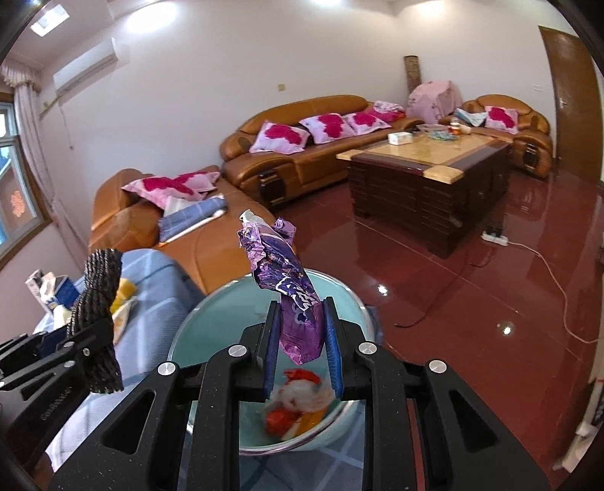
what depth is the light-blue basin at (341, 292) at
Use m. 0.25
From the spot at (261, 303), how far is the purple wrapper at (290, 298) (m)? 0.22
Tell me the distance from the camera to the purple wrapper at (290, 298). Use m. 0.12
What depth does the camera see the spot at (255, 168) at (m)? 1.73
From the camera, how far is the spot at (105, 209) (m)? 1.06
